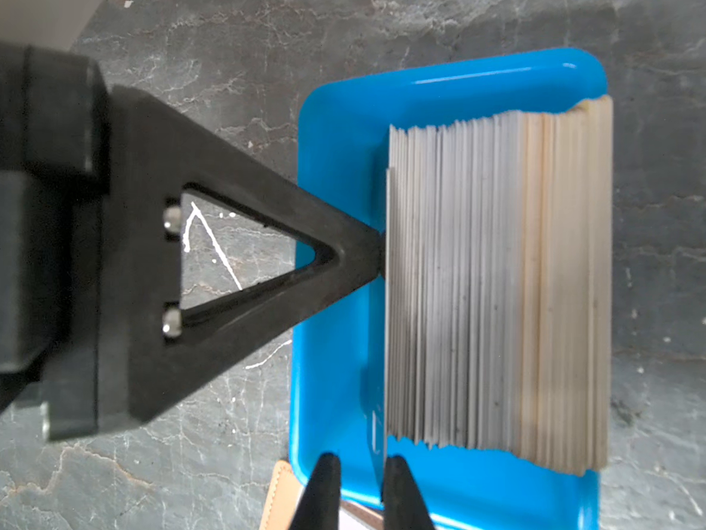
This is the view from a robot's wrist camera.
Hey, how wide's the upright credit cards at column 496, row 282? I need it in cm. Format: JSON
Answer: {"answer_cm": 5.9}
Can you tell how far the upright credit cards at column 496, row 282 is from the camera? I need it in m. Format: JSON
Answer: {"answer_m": 0.108}
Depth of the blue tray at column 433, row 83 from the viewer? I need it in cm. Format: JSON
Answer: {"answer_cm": 12.6}
